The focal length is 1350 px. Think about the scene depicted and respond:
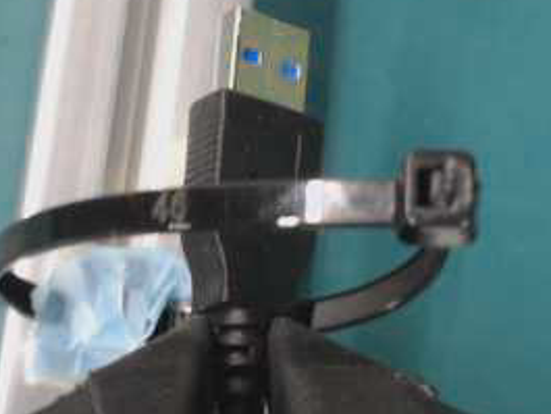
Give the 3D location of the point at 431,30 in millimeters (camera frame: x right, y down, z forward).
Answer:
(28, -31, 247)

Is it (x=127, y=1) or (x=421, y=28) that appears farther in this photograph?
(x=421, y=28)

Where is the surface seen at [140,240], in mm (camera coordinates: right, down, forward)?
(-19, 5, 186)

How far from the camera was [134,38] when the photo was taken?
201mm

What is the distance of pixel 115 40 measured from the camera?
0.199 m

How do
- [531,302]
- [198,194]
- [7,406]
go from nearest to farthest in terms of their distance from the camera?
[198,194] < [7,406] < [531,302]

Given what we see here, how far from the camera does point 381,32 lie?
244 mm

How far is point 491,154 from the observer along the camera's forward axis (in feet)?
0.793

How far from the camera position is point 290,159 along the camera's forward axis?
169 millimetres

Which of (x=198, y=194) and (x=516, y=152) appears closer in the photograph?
(x=198, y=194)

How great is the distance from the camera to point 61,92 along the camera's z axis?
0.632 ft

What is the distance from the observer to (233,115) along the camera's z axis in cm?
16.5

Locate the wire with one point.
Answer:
[256,157]

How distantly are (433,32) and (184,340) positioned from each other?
119 mm

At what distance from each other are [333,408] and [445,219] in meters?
0.022

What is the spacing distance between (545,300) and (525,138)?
0.030m

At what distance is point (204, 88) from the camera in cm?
20.1
